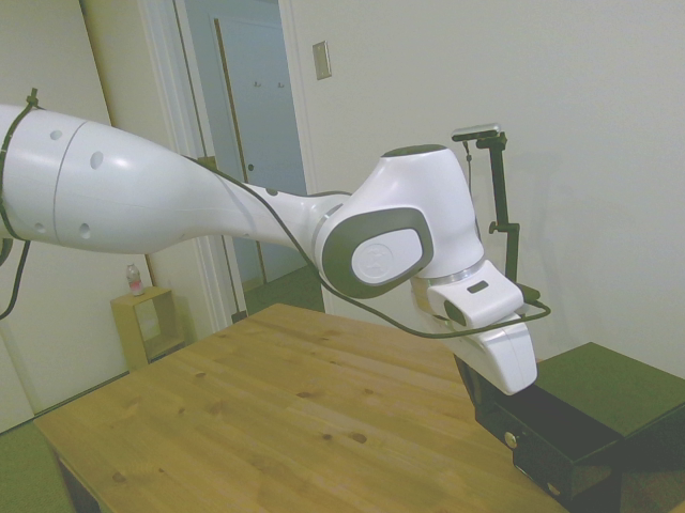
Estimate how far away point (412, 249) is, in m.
0.397
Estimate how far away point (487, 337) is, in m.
0.401
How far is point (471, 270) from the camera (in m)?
0.431
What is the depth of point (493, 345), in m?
0.398
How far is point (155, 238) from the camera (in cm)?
36.2
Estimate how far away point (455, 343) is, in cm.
49.3
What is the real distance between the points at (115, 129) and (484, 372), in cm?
42.0
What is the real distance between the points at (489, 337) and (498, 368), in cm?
3.2
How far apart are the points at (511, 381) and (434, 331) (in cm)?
15.0
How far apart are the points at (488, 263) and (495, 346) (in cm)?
9.6
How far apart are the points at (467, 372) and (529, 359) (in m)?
0.120
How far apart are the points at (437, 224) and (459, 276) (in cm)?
6.1
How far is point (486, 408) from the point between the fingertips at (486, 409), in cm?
1.6
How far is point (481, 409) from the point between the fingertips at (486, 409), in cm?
1.8
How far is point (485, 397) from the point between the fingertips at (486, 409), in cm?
3.5
